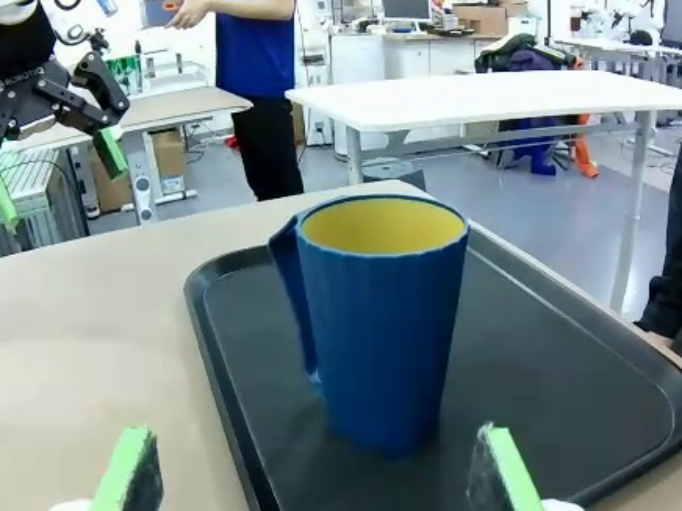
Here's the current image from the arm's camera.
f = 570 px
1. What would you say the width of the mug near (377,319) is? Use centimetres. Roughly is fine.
Approximately 7cm
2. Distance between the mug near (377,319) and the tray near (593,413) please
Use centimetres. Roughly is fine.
Approximately 15cm
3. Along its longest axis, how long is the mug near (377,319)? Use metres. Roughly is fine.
Approximately 0.13m
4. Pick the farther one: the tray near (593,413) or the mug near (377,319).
The tray
